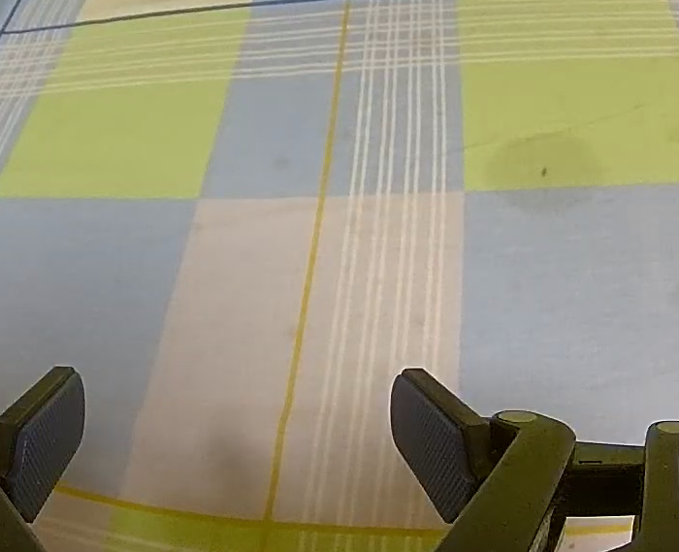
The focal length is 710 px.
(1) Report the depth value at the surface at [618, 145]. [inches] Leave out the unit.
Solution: 14.7
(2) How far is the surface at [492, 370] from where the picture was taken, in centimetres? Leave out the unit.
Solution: 32.0
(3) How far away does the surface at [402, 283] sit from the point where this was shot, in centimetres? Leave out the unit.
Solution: 35.2
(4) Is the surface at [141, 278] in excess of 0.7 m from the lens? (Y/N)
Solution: N
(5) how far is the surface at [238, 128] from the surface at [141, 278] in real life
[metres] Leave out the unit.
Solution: 0.112
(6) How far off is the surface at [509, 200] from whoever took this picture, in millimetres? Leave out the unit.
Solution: 367
